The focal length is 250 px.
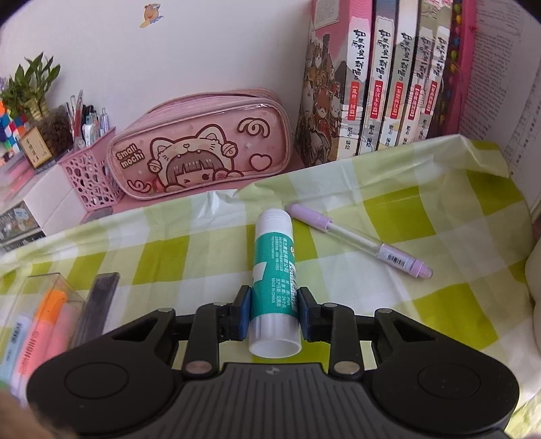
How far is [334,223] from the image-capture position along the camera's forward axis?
0.21 m

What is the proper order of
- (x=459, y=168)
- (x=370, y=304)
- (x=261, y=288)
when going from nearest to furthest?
(x=261, y=288)
(x=370, y=304)
(x=459, y=168)

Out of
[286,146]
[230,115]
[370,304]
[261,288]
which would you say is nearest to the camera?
[261,288]

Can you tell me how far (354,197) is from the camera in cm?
22.3

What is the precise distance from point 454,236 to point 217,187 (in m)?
0.26

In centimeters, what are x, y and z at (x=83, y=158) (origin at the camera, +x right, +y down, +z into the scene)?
(-26.6, -10.7, 26.8)

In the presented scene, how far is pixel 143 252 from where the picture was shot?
237mm

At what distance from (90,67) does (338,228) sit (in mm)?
408

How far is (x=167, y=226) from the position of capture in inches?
10.03

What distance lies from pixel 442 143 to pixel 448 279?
117 mm

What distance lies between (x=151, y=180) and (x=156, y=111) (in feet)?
0.28

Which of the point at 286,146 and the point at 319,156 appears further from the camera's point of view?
the point at 286,146

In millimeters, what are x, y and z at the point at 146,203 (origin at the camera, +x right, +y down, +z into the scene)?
(-170, -42, 308)

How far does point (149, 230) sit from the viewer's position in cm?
25.6

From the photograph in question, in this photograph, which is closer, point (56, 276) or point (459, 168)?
point (56, 276)

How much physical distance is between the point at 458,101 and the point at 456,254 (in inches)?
7.43

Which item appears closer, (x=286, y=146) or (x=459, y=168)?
(x=459, y=168)

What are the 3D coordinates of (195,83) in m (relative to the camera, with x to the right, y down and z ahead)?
(-0.106, -0.210, 0.292)

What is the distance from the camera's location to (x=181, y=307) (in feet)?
0.60

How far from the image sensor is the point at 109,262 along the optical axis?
9.21 inches

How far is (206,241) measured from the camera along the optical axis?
0.23 meters

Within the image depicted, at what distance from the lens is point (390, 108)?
16.9 cm

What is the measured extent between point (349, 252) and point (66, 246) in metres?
0.33
